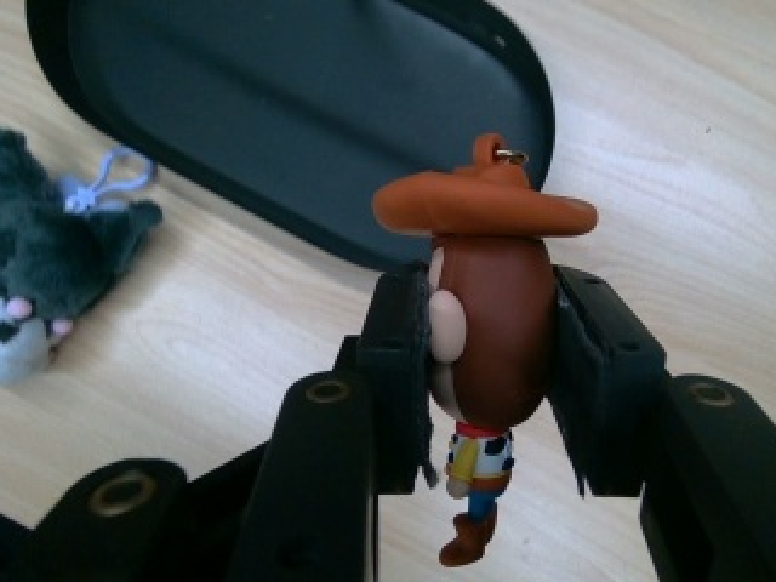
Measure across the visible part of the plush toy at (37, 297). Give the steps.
Real size: about 11.6 cm
Edge pixels: (12, 381), (74, 177)
Size in pixels = sqrt((74 - 12)^2 + (381 - 177)^2) = 213 px
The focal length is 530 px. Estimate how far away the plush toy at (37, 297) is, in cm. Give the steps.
Distance from the camera = focal length * real size / size in pixels = 530 * 11.6 / 213 = 28.9 cm
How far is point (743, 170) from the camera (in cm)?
29.6
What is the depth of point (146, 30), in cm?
30.3
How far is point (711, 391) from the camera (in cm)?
7.2
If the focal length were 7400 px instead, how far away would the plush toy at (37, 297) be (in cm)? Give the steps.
Distance from the camera = focal length * real size / size in pixels = 7400 * 11.6 / 213 = 403.0 cm
